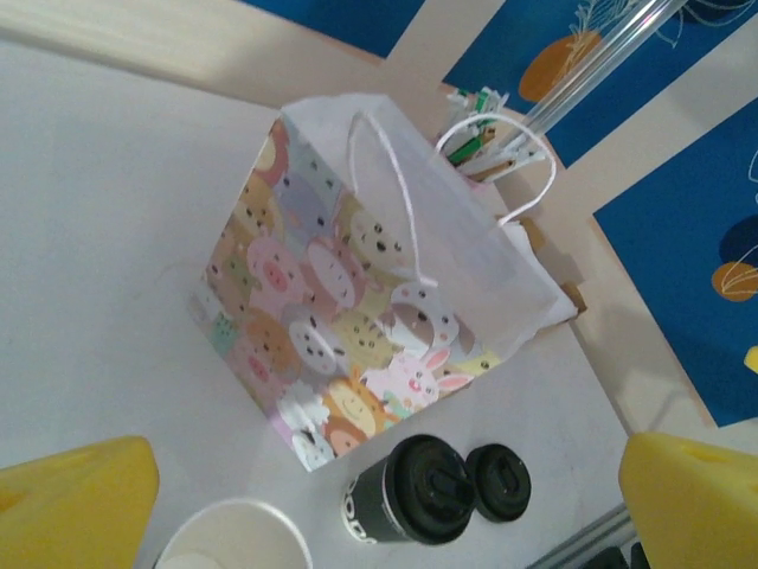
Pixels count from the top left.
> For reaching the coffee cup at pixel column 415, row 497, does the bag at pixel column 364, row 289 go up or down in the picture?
Down
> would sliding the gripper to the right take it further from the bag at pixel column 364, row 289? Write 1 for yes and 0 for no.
1
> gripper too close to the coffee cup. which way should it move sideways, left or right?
Left
